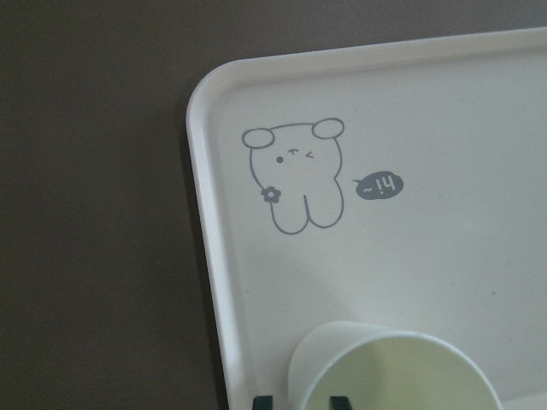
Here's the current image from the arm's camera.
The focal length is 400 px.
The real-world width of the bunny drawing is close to 1.9 inches.
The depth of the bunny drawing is 8.8 inches.
